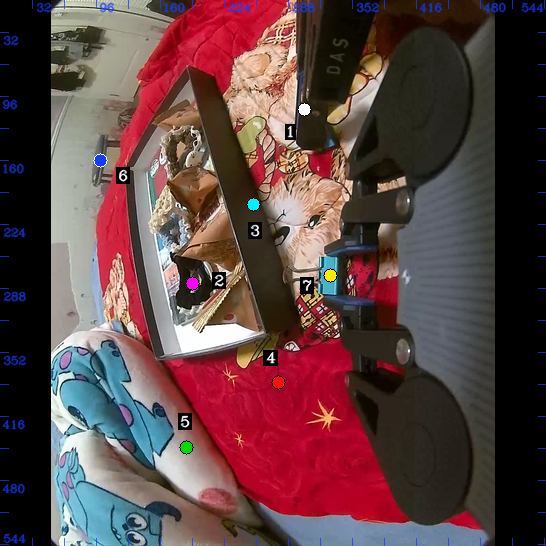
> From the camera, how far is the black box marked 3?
21.0 cm or so.
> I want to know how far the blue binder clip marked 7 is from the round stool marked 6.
About 142.2 cm, straight-line.
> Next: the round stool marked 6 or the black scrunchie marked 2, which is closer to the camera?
It's the black scrunchie.
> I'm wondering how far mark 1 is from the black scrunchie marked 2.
20.5 cm or so.
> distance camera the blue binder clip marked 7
Somewhere near 13.8 cm.
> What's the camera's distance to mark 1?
12.9 cm.
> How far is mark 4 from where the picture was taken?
Maybe 21.2 cm.
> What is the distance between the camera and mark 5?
Maybe 28.6 cm.
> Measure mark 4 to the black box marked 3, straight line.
It comes to 15.6 cm.
